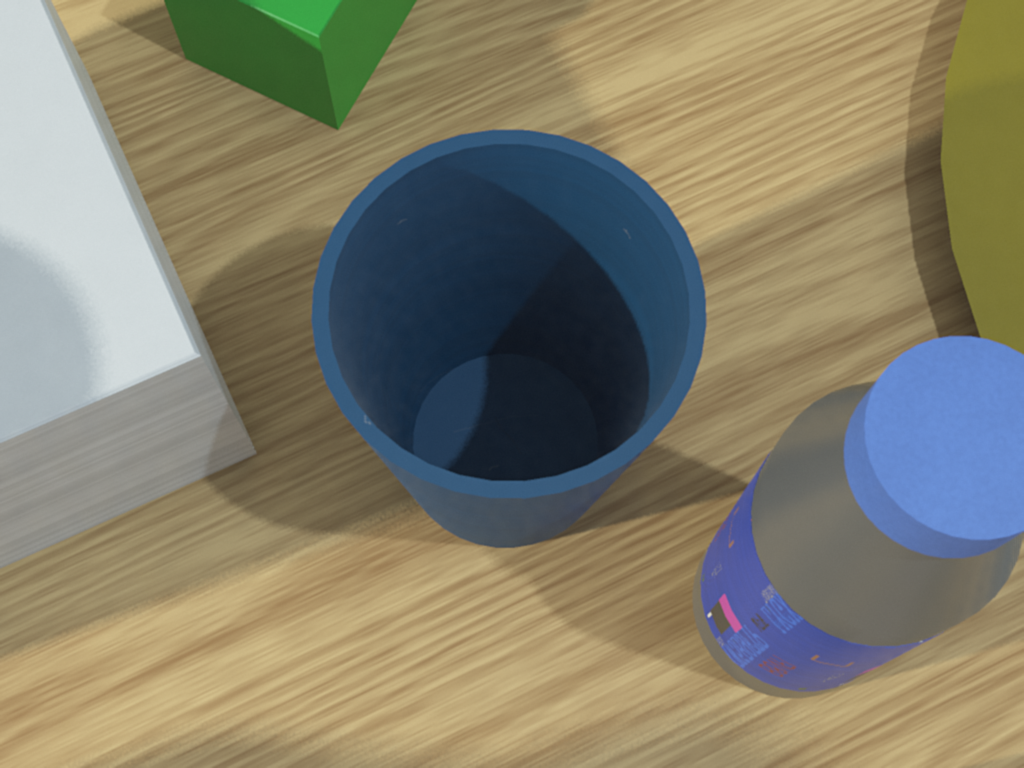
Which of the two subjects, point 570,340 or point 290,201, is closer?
point 570,340

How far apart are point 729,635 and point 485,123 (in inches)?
5.77

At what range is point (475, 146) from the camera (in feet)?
0.90

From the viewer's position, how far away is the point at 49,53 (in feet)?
0.99

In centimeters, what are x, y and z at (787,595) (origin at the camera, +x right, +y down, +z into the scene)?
(4.7, 3.6, 25.4)

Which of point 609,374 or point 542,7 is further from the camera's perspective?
point 542,7

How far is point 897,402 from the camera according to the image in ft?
0.69

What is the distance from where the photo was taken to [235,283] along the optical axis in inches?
14.28

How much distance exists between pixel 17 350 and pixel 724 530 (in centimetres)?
14.2

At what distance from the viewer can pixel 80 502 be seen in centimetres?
32.4

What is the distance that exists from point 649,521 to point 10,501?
0.14 metres

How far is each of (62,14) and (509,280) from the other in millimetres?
152

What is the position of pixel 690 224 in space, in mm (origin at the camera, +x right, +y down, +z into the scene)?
(44, -40, 369)

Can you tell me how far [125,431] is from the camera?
11.77 inches

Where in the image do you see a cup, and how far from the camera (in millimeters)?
[508,327], 341 millimeters

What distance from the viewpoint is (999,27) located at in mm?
372

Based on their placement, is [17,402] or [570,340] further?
[570,340]

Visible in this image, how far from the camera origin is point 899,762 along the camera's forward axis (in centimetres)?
32.9
